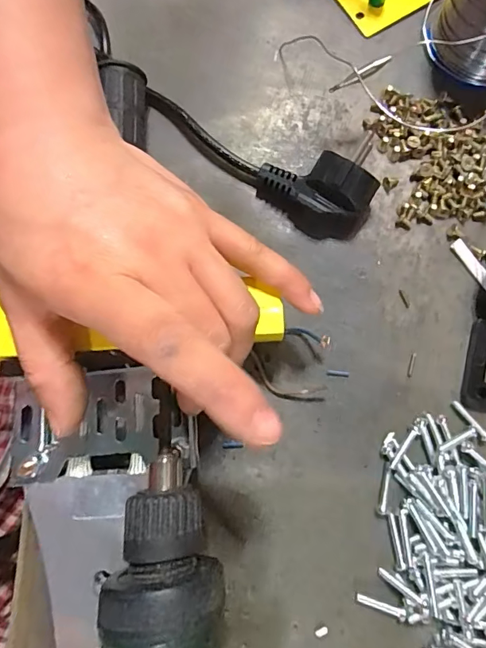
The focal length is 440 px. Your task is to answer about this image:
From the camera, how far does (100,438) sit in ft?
0.69

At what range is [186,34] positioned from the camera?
0.837 feet

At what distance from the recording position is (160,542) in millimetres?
172

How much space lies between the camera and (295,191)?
8.60 inches

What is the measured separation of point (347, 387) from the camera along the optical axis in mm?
223

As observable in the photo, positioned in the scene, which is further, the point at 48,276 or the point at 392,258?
the point at 392,258

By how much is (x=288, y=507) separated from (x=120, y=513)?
2.90 inches

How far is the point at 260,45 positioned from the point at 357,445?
0.23 meters

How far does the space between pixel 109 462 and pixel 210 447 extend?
4.6cm

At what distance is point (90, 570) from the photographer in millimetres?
354

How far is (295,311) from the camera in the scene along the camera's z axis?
0.23 m

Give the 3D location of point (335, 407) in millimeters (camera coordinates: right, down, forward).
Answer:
(47, 39, 223)

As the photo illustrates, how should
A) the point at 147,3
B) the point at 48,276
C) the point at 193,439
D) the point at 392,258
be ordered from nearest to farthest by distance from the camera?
the point at 48,276 → the point at 193,439 → the point at 392,258 → the point at 147,3

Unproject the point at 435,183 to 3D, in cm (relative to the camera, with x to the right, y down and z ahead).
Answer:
(10.7, -7.8, 22.5)

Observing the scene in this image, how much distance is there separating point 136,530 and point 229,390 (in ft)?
0.24

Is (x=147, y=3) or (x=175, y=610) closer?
(x=175, y=610)

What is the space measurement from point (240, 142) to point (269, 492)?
0.597 feet

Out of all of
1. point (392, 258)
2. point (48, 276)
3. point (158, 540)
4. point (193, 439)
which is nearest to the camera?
point (48, 276)

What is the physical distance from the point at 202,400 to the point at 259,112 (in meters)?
0.18

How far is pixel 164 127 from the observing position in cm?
24.9

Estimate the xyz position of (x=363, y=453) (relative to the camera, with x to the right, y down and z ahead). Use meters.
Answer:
(0.060, 0.060, 0.220)

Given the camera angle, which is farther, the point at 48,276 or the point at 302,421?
the point at 302,421

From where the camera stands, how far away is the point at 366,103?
0.775ft
